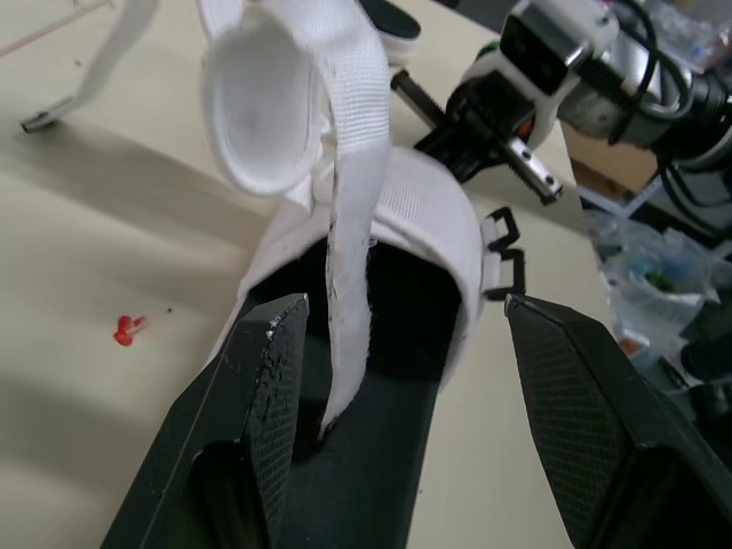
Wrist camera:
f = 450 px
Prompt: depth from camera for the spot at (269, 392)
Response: Its depth is about 0.071 m.

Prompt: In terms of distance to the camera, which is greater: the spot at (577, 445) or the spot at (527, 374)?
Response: That would be the spot at (527, 374).

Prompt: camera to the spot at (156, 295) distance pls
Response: About 0.176 m.

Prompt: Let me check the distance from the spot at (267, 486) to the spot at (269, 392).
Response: About 0.014 m, straight-line.

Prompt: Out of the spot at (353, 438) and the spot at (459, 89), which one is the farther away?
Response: The spot at (459, 89) lies farther out.

